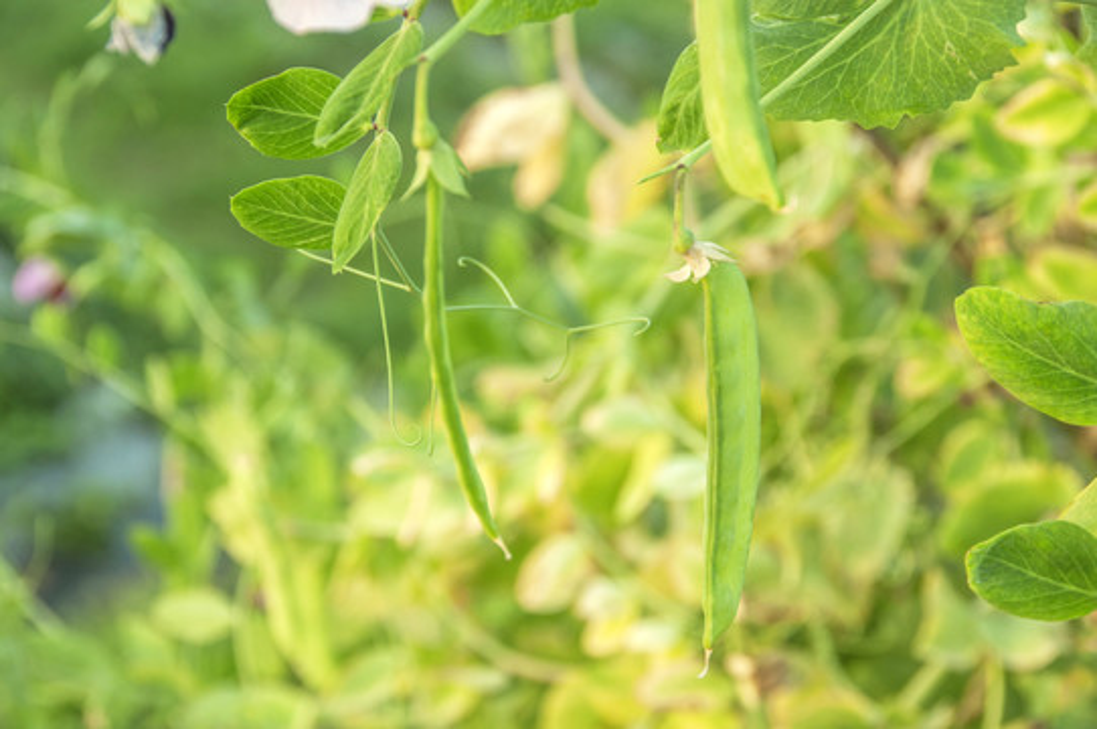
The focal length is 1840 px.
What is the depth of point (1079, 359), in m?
0.389
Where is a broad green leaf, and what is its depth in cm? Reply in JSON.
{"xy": [367, 197], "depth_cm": 36.2}
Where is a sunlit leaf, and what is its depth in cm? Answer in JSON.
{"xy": [288, 114], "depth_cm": 37.6}
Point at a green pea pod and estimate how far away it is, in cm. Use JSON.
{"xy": [731, 442], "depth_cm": 34.9}
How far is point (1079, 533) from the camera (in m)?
0.380
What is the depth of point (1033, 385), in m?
0.392
